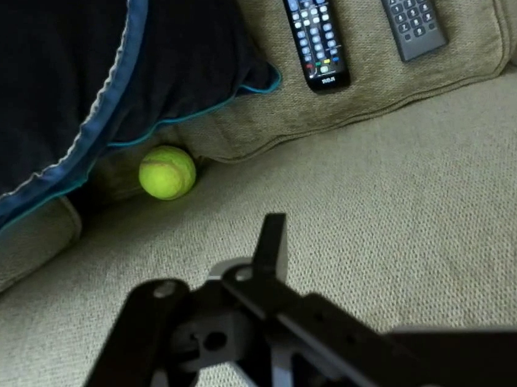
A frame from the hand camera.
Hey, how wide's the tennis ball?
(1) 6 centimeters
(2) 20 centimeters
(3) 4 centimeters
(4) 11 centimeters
1
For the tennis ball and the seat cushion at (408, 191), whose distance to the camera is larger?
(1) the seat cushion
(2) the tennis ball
2
